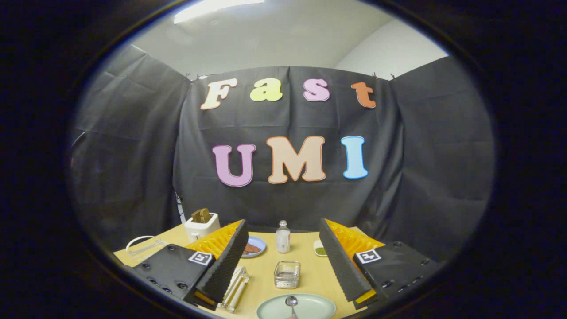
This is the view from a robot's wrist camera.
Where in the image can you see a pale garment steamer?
Pale garment steamer not found.
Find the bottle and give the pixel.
283,237
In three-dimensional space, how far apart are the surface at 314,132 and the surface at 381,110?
Around 60.8 centimetres.
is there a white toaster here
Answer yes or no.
Yes.
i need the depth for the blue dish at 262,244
Around 60.1 centimetres.
